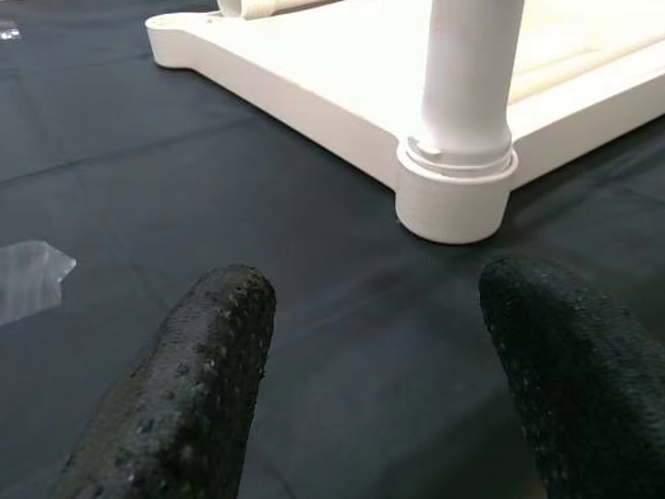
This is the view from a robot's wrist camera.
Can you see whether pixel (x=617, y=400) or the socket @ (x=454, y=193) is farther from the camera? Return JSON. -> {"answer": "socket @ (x=454, y=193)"}
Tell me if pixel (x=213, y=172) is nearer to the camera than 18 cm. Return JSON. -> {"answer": false}
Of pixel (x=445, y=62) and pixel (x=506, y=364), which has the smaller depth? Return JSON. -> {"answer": "pixel (x=506, y=364)"}
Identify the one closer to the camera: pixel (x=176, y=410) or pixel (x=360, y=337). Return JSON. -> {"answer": "pixel (x=176, y=410)"}
